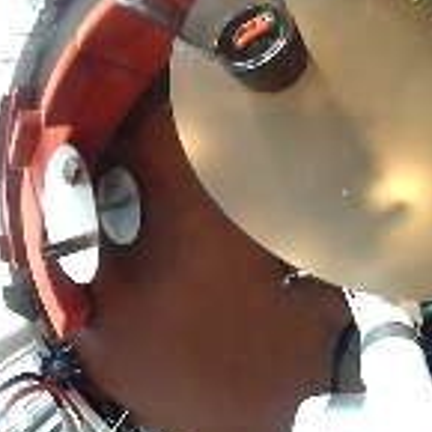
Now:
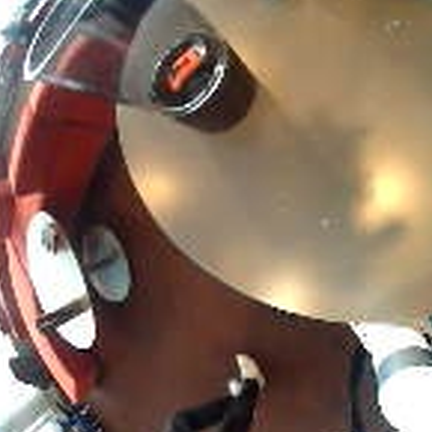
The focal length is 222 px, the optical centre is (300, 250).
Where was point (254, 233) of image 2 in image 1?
[279, 191]
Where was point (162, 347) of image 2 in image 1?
[157, 297]
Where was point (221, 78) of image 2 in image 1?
[282, 47]
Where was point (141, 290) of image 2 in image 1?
[148, 238]
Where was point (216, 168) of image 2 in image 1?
[256, 126]
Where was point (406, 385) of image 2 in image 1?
[390, 353]
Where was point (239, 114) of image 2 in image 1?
[288, 82]
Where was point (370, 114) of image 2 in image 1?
[406, 107]
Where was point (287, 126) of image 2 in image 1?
[329, 102]
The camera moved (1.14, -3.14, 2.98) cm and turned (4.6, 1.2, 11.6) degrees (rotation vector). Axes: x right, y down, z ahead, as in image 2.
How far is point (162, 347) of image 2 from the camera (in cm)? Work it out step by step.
Same point in image 1: (157, 297)
Lens distortion: too large to triangulate
Depth by eye ≈ 154.5 cm
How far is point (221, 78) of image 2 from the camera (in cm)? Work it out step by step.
Same point in image 1: (282, 47)
Lens distortion: too large to triangulate
Depth by eye ≈ 19.5 cm
